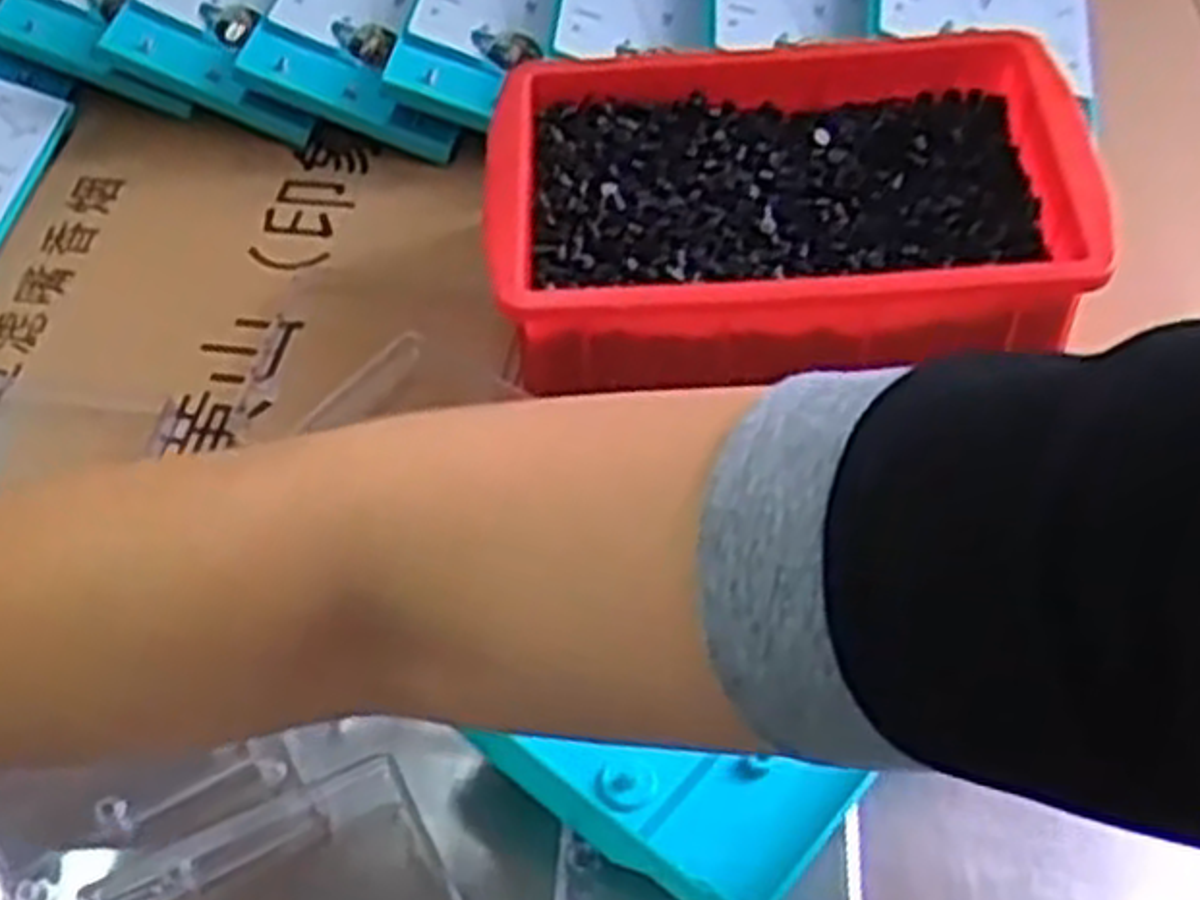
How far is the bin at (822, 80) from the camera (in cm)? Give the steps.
Edges: (482, 233), (1110, 193)
Actual size ~ 22.9 cm
Size in pixels = sqrt((1110 - 482)**2 + (233 - 193)**2) = 629 px
Focal length ~ 1410 px
Distance from the camera = focal length * actual size / size in pixels = 1410 * 22.9 / 629 = 51.3 cm
